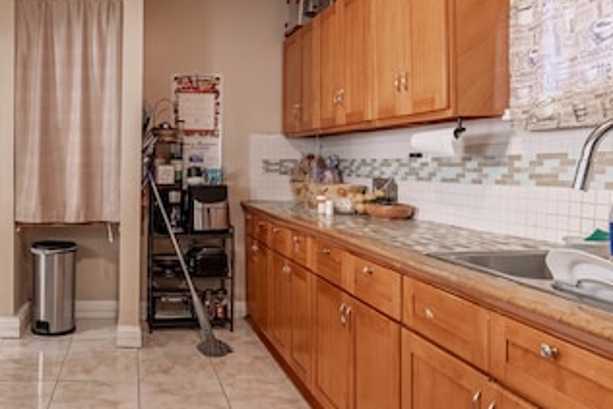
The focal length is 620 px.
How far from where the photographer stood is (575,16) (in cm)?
207

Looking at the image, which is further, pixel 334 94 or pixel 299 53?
pixel 299 53

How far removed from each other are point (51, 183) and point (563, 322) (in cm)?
344

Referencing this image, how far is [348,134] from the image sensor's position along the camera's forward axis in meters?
4.19

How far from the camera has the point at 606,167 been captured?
2.07 metres

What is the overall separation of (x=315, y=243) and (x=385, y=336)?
0.81 meters

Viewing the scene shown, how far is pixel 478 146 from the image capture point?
278 cm

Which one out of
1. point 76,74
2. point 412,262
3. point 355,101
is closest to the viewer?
point 412,262

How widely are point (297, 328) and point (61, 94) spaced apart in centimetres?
222

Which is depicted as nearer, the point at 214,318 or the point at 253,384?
the point at 253,384

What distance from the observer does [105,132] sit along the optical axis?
3.97m

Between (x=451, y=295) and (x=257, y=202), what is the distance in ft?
9.42

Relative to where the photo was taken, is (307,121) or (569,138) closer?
(569,138)

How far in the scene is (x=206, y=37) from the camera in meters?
4.51

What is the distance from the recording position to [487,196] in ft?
8.84

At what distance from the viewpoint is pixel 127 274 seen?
12.5ft

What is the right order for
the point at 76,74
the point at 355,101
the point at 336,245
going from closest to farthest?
the point at 336,245 → the point at 355,101 → the point at 76,74

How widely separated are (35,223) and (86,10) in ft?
4.80

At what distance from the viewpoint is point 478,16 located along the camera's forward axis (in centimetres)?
240

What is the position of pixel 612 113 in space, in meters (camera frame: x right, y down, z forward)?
(0.86, -0.26, 1.94)

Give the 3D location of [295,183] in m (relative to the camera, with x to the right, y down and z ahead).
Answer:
(-0.10, -0.16, 4.54)

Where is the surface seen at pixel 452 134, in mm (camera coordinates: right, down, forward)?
(569, -282, 2606)

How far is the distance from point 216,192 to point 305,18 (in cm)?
135
